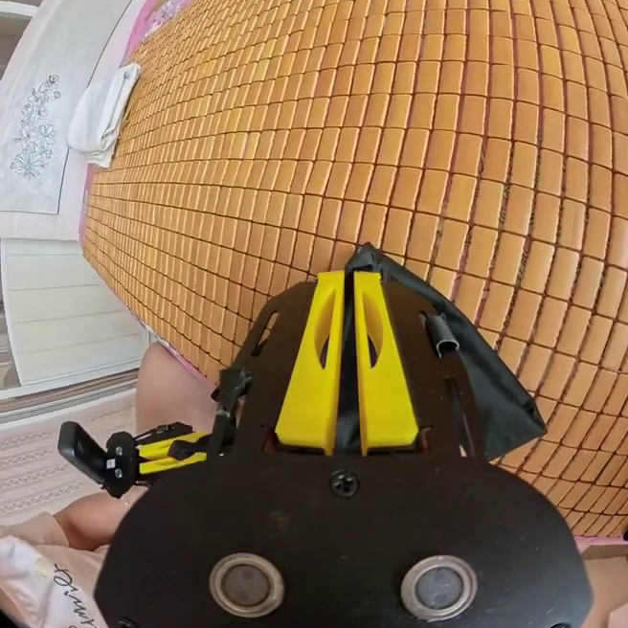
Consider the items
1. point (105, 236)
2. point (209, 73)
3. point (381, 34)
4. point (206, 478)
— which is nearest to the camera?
point (206, 478)

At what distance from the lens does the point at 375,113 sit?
0.21m

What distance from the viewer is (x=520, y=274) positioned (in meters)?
0.17

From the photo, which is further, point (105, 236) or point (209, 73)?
point (105, 236)

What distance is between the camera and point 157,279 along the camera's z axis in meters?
0.47

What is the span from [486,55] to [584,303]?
0.805 feet

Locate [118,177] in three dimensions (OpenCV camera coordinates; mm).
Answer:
(-549, -343, 569)

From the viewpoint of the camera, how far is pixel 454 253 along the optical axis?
19.8cm

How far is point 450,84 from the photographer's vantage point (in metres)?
0.17

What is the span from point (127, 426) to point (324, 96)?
68.88 inches

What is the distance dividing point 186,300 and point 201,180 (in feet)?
0.62

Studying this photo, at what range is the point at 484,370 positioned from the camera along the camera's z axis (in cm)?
19.5

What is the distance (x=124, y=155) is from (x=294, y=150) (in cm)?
61.1

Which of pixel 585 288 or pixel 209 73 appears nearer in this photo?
pixel 585 288

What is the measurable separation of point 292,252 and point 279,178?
0.09m

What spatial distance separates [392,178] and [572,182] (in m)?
0.16

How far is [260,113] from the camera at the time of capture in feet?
0.96

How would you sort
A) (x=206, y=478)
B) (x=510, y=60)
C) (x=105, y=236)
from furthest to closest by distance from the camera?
1. (x=105, y=236)
2. (x=510, y=60)
3. (x=206, y=478)

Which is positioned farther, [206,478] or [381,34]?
[381,34]

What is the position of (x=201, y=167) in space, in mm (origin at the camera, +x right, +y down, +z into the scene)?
(-181, -219, 360)

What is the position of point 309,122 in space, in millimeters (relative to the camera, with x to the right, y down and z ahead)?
(-10, -216, 256)

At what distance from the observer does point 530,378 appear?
0.18m

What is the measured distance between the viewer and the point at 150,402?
49.2 centimetres
